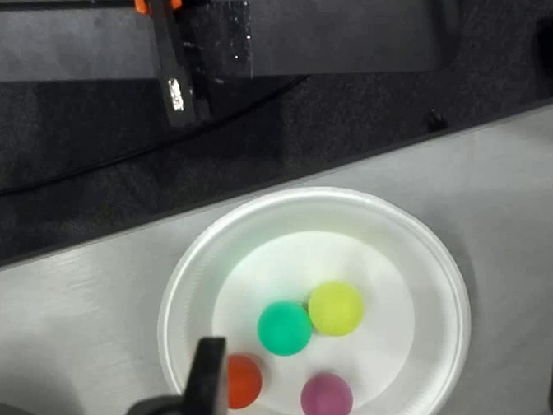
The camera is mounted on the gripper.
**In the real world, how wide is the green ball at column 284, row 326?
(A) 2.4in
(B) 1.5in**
B

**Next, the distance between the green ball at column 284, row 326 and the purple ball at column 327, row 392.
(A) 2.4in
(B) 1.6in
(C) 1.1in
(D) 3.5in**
A

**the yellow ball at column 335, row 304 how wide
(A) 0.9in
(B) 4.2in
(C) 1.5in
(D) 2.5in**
C

